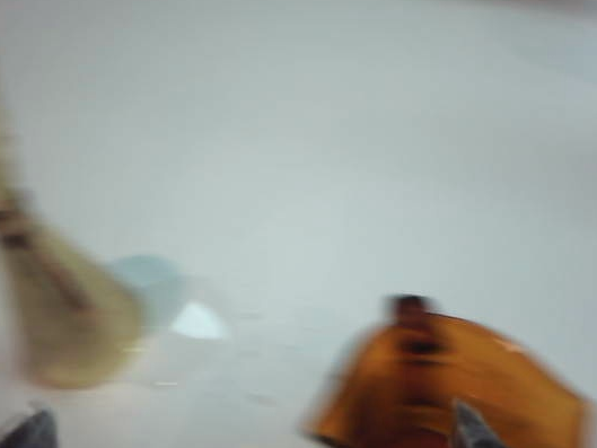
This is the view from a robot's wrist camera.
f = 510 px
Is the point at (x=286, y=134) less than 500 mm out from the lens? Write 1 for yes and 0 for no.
1
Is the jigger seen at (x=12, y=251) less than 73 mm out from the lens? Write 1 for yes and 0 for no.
0
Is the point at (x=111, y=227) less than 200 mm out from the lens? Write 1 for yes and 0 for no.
0
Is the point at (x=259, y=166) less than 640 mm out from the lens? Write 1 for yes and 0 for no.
1
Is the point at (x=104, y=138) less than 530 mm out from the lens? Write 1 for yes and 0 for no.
1
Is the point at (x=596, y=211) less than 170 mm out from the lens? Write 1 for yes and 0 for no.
0
